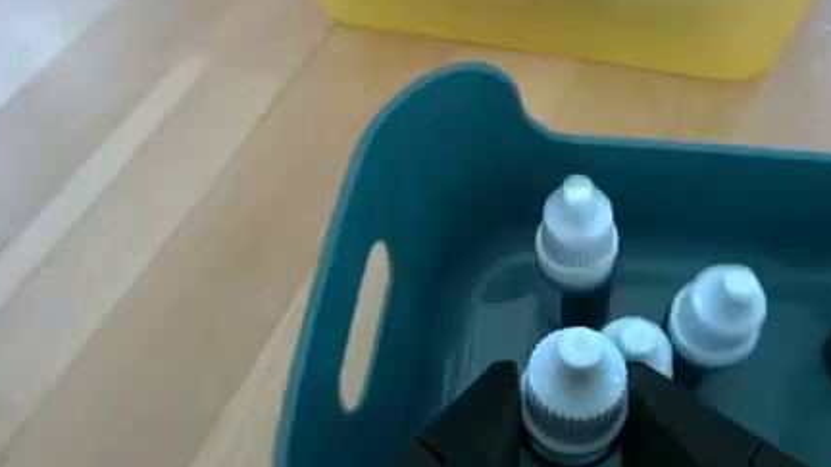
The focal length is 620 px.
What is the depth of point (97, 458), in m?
0.155
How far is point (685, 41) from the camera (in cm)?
20.1
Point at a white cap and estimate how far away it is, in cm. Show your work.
Location: (572, 402)
Opposite edges: (522, 396), (626, 396)
Size in pixels = 626 - 522 = 104 px
Real size ≈ 1.5 cm
Depth = focal length * real size / size in pixels = 620 * 1.5 / 104 = 8.9 cm
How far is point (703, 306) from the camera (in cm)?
12.1
